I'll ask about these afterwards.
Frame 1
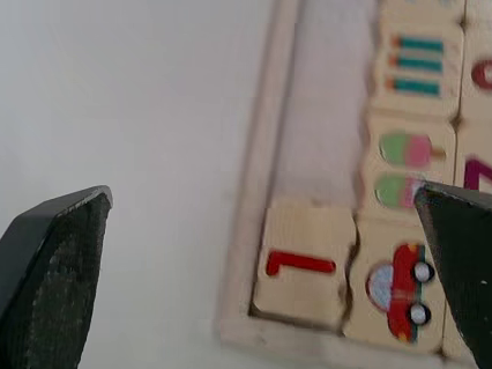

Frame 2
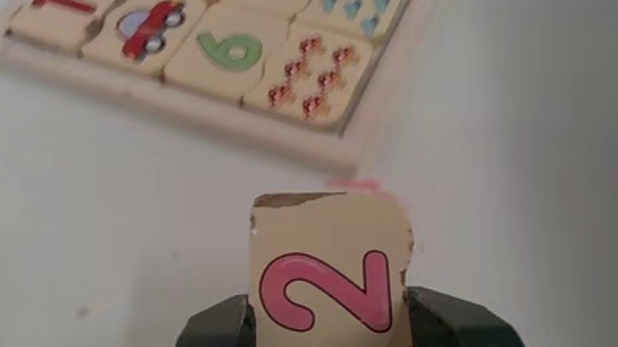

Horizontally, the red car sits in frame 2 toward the left.
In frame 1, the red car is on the right.
